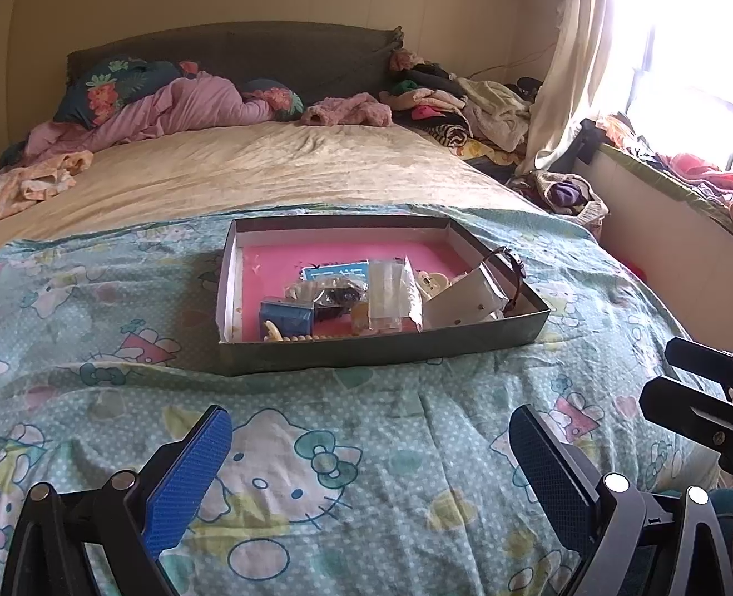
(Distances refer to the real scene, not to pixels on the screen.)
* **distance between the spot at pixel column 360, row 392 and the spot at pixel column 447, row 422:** 0.070 m
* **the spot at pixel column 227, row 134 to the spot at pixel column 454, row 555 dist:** 1.327 m
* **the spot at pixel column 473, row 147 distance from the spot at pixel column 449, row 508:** 1.798 m
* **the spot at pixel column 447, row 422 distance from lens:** 0.242 m
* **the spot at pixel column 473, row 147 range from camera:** 1.632 m
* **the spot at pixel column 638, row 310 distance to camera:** 0.404 m
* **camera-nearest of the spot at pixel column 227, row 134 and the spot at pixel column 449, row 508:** The spot at pixel column 449, row 508
